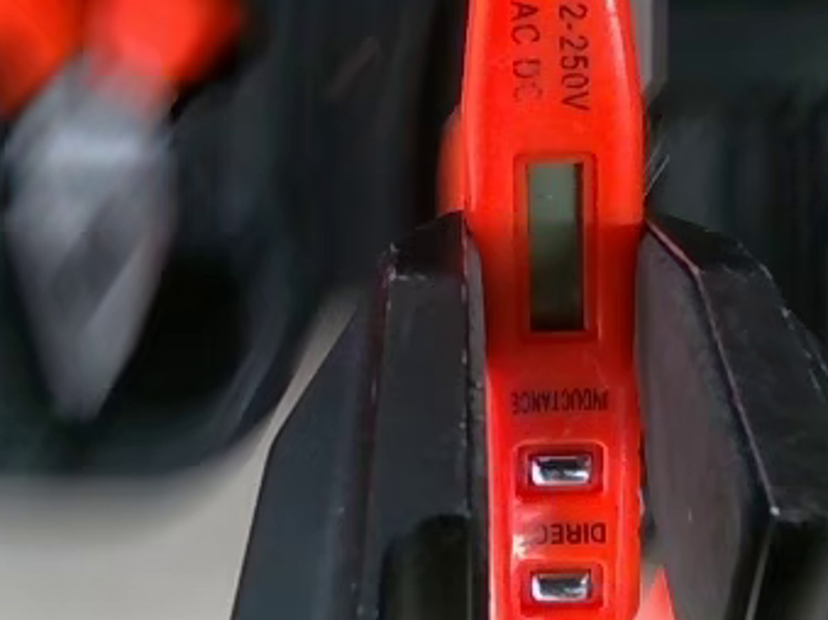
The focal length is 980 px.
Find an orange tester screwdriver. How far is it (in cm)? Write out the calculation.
Pixel: (553, 130)
Edge pixels: (462, 122), (643, 122)
Span in the image = 643 - 462 = 181 px
Actual span: about 1.7 cm
Distance = focal length * actual span / span in the image = 980 * 1.7 / 181 = 9.2 cm
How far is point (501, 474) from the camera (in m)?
0.098
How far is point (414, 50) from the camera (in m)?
0.147
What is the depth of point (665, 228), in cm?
9.3
